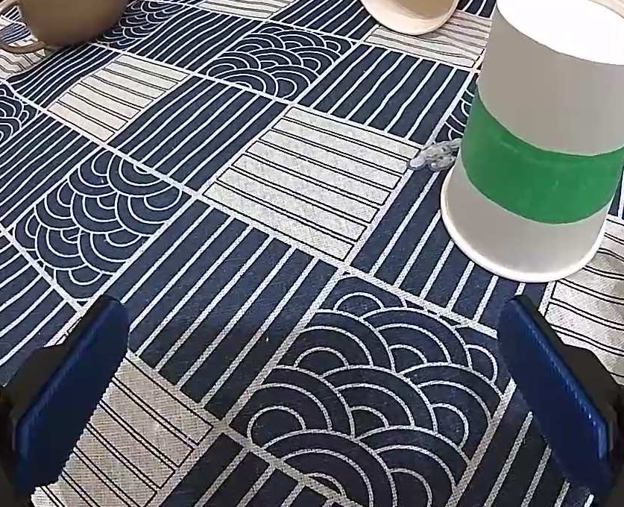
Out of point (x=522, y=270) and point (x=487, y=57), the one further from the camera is point (x=522, y=270).
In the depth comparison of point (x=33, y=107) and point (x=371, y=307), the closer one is point (x=371, y=307).
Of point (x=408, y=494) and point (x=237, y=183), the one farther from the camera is point (x=237, y=183).
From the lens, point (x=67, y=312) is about 17.3 centimeters away.
